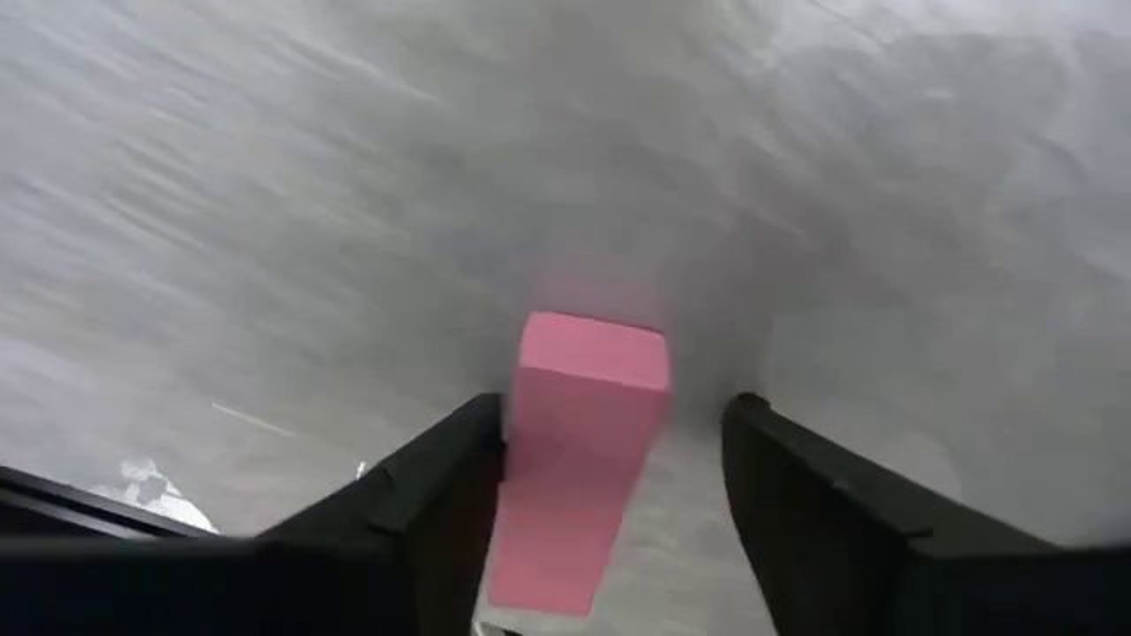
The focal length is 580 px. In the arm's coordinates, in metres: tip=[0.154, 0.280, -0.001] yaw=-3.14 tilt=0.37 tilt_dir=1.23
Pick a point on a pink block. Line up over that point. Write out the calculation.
Pink block: pixel (591, 377)
Where the gripper would land: (618, 415)
Gap right in the image ≈ -0.004 m
Gap up in the image ≈ 0.026 m
Image right, in the arm's axes = (cos(yaw), sin(yaw)) = (cos(-3.14), sin(-3.14)) = (-1.000, -0.002)
Image up, in the arm's axes = (-sin(yaw), cos(yaw)) = (0.002, -1.000)
Move = gap right × image right + gap up × image up = -0.004 × (-1.000, -0.002) + 0.026 × (0.002, -1.000) = (0.004, -0.026) m
New position = tip + move = (0.154, 0.280) + (0.004, -0.026) = (0.158, 0.254) m
Length of the move = √(0.004² + (-0.026)²) = 0.026 m
Lined up before moving (within 0.02 m)? 0.026 ≥ 0.02, so no
